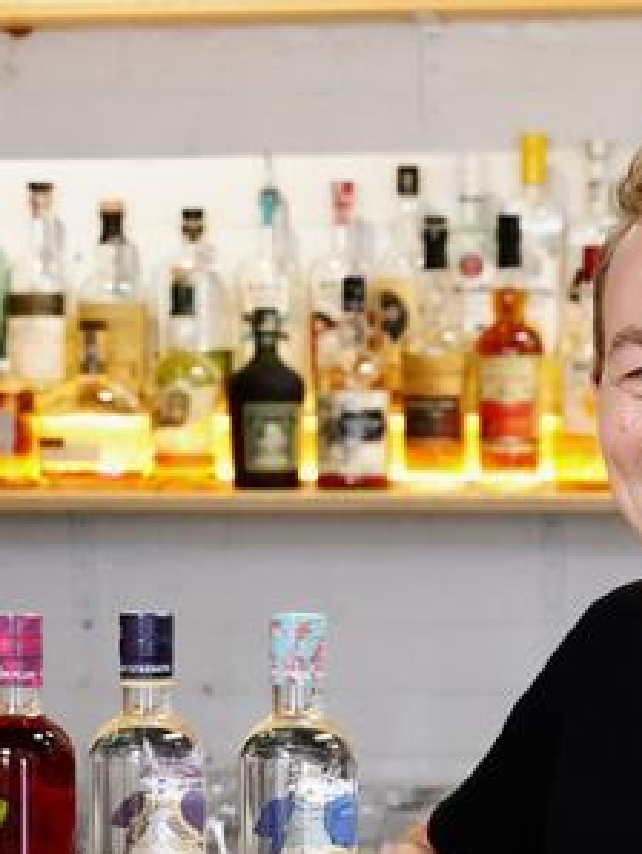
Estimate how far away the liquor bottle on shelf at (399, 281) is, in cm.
338.7
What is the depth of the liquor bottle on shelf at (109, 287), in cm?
338.5
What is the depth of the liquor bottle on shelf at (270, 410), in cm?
330.1
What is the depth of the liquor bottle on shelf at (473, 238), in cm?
344.5
